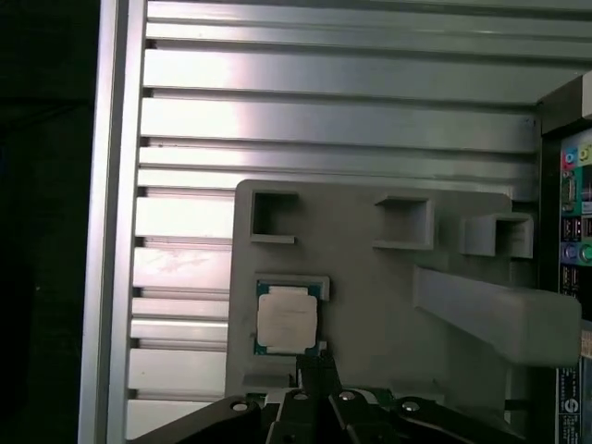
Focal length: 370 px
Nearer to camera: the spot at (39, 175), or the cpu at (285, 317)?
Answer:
Between the spot at (39, 175) and the cpu at (285, 317), the lens is nearest to the cpu at (285, 317).
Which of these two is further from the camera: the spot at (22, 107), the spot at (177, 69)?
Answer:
Of the spot at (22, 107) and the spot at (177, 69), the more distant from the viewpoint is the spot at (22, 107).
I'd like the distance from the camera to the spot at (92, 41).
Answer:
The depth of the spot at (92, 41) is 1115 mm.
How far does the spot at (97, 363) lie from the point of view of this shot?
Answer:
The camera sees the spot at (97, 363) at a depth of 286 mm.
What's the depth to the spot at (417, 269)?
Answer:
The range from the camera to the spot at (417, 269) is 282 mm.
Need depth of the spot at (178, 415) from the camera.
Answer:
The spot at (178, 415) lies at roughly 285 mm from the camera.
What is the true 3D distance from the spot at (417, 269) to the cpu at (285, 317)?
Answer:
The direct distance between the spot at (417, 269) and the cpu at (285, 317) works out to 108 mm.
